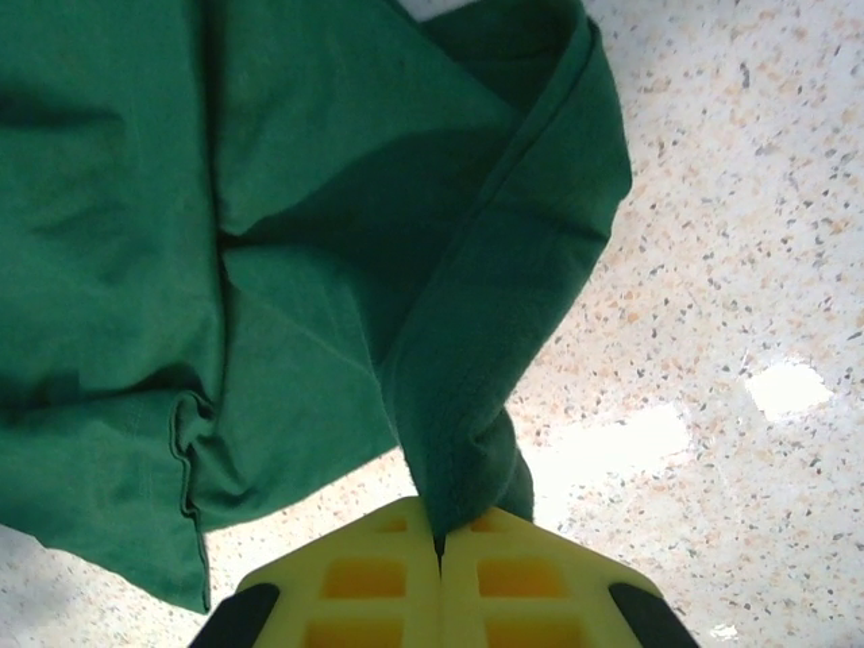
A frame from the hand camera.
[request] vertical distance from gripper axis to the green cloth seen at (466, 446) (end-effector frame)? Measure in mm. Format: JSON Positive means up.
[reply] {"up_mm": 15}
